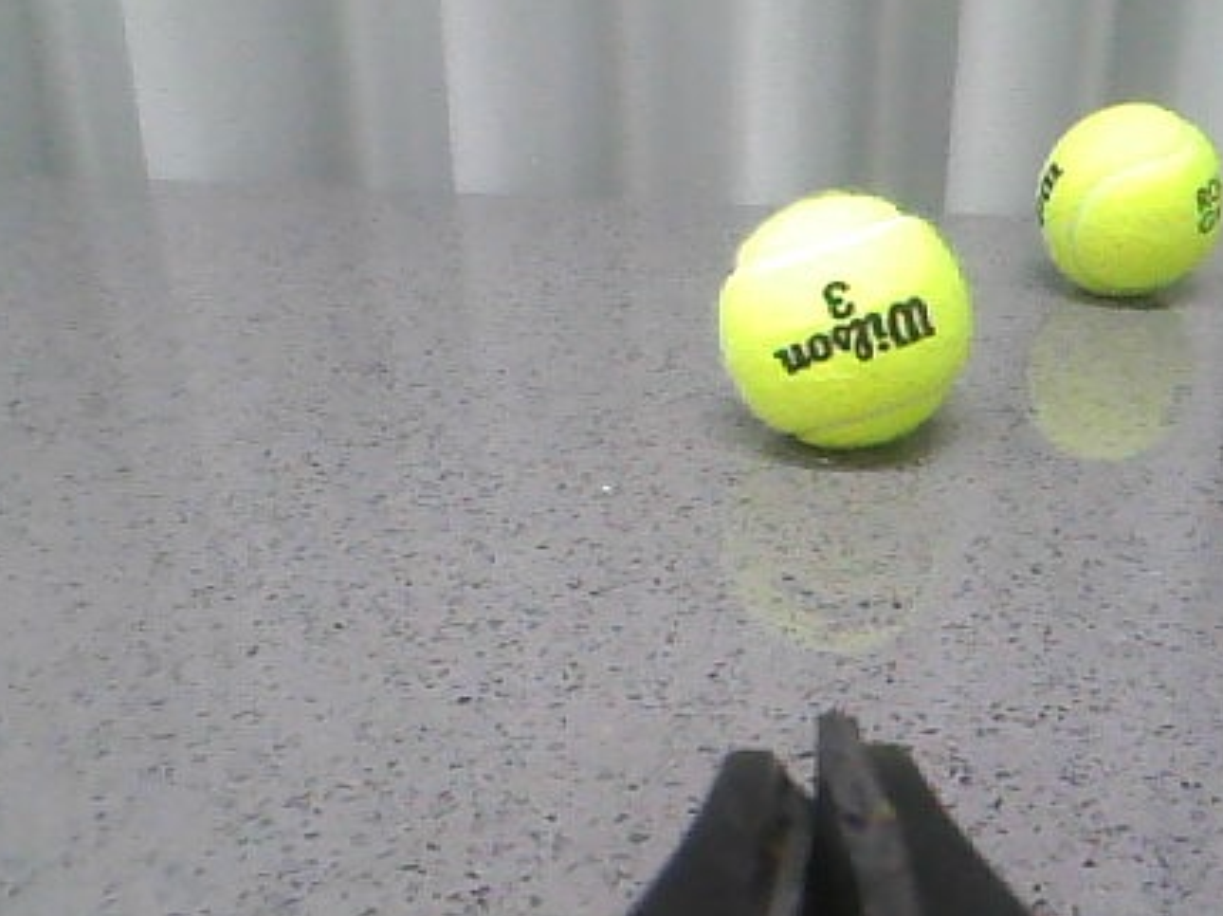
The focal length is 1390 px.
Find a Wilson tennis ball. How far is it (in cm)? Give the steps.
Pixel: (848, 322)
Endpoints: (844, 194), (844, 448)
Apparent size = 448 − 194 = 254 px
Real size ≈ 6.5 cm
Distance = focal length × real size / apparent size = 1390 × 6.5 / 254 = 35.6 cm
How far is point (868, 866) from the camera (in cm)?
9.6
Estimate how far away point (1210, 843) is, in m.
0.234
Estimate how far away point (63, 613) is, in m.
0.293
